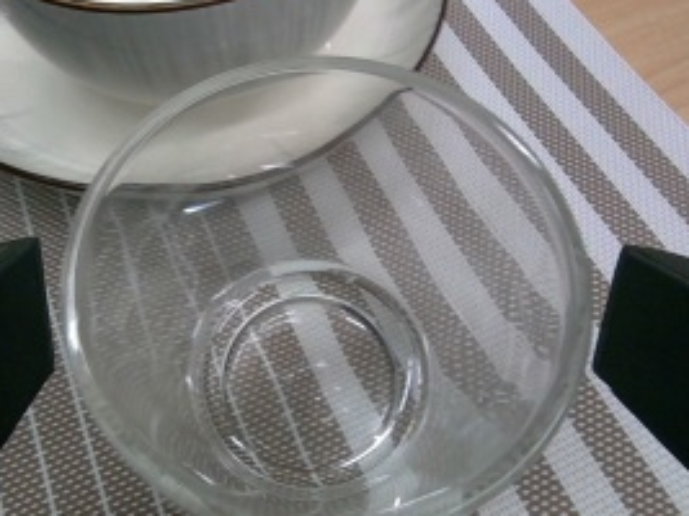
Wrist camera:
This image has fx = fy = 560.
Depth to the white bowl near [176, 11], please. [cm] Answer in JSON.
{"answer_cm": 11.3}

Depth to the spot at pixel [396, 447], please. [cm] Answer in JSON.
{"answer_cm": 15.1}

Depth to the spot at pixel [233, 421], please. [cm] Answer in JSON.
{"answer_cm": 15.0}

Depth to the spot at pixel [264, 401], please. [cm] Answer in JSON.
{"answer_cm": 15.3}

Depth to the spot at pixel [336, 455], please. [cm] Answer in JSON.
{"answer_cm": 14.9}

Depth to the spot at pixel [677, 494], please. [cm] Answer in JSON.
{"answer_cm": 15.4}

